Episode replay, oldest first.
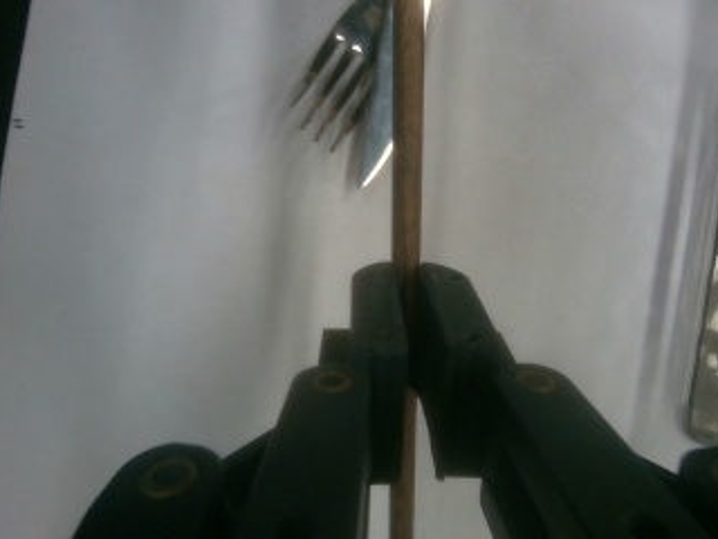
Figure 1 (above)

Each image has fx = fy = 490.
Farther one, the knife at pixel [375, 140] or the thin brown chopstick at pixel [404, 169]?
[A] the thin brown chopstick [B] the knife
B
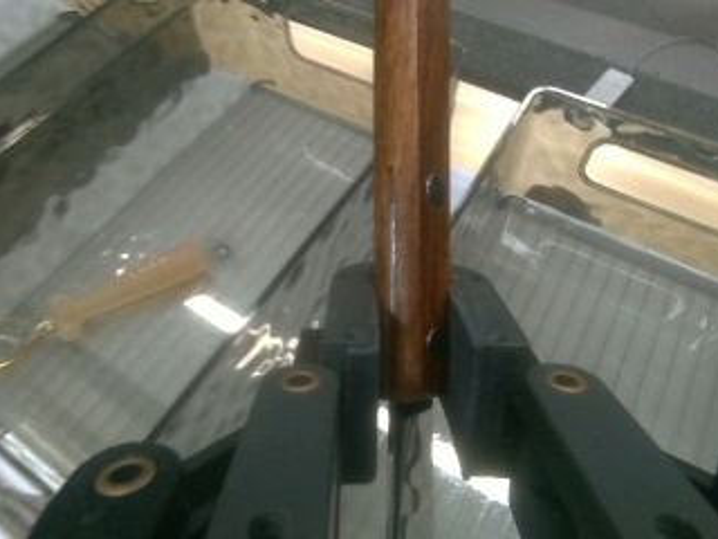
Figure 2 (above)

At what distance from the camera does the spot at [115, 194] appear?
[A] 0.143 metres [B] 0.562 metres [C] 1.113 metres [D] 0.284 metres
D
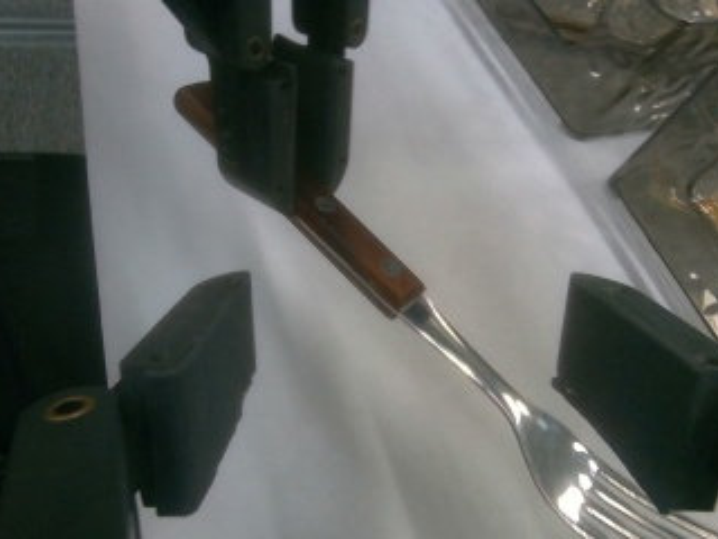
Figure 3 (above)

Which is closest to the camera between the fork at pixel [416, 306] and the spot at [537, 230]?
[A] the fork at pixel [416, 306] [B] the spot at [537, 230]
A
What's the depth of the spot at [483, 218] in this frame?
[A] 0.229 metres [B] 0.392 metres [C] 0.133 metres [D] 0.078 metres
A
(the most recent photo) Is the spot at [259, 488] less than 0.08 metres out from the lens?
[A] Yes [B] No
B
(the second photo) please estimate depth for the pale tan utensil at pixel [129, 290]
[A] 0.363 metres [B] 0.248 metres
B
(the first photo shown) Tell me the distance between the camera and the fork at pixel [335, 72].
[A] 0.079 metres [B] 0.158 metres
B
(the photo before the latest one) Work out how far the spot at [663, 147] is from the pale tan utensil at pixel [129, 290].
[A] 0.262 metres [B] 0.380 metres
A
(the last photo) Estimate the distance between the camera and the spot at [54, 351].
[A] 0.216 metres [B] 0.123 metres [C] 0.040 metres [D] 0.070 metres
A
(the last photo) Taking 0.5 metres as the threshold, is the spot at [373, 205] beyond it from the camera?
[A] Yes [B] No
B
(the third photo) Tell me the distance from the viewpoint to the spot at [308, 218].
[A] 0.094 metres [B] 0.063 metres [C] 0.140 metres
C
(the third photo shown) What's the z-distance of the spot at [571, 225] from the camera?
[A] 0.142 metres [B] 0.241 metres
B
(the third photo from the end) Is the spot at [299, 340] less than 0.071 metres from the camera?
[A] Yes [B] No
B
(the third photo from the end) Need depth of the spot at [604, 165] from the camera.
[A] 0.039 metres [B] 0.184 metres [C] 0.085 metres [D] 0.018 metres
B
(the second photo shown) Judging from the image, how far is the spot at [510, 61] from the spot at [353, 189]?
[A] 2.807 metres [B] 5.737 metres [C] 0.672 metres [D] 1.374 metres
D
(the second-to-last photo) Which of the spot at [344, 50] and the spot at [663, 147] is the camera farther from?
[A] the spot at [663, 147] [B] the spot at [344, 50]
B
